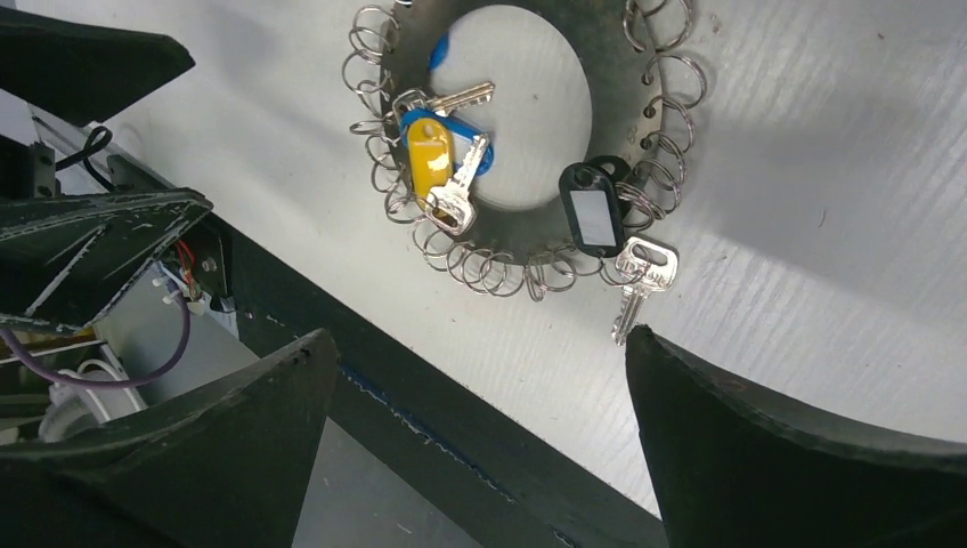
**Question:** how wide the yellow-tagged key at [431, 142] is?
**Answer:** 0.020 m

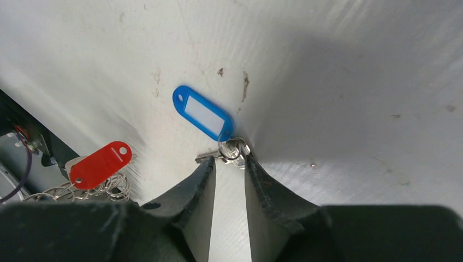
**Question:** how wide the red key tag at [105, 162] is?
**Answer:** 0.021 m

